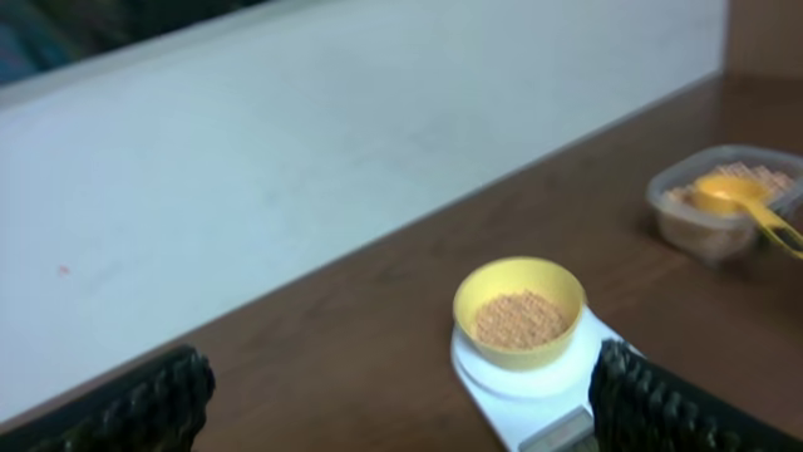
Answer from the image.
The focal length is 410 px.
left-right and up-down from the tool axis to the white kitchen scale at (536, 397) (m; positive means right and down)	+0.116, +0.218
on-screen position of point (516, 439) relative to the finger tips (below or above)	below
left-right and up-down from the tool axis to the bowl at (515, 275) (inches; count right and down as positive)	+4.6, +6.5
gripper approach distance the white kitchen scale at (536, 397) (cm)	18.3
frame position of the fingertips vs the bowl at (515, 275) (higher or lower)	lower
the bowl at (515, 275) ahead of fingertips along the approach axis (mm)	296
